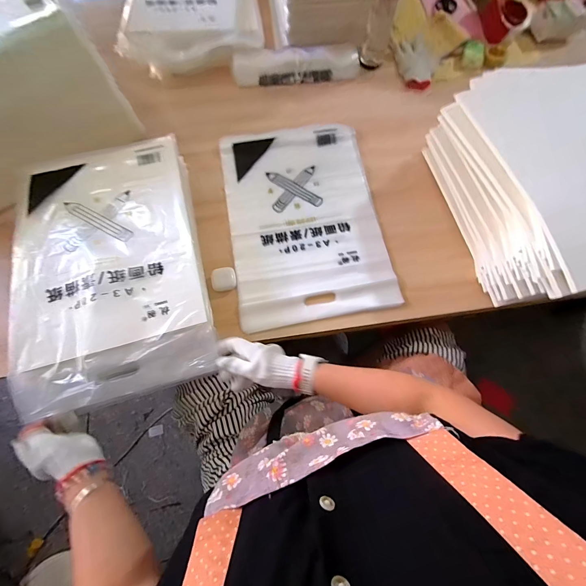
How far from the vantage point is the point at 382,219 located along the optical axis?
70.8 centimetres

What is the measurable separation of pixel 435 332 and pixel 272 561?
576mm

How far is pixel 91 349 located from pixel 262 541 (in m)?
0.40

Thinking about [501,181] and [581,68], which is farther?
[581,68]

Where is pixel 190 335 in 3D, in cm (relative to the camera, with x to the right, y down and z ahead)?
(-17.0, 7.0, 48.2)

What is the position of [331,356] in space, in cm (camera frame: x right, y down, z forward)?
(13.8, 22.5, 103.8)

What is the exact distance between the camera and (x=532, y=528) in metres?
0.17

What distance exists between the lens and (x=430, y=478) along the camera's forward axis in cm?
21.3

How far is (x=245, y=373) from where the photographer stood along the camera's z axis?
443mm

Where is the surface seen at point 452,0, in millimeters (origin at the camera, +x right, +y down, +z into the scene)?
(493, -904, 900)

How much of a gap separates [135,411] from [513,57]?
75.93 inches

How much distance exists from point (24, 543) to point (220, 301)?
1673mm

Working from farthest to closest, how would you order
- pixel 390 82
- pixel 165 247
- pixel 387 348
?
pixel 390 82 > pixel 387 348 > pixel 165 247

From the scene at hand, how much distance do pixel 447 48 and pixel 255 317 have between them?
101.6 centimetres

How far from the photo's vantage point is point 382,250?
24.73 inches

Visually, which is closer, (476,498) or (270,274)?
(476,498)

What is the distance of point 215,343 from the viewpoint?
487 mm

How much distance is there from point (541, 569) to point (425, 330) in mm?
539

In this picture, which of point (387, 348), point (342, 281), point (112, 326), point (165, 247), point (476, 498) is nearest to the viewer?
point (476, 498)

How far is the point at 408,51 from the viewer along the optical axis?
2.806 feet

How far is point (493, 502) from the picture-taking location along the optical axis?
18.3 centimetres

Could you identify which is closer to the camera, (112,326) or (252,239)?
(112,326)

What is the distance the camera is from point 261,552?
0.648 feet
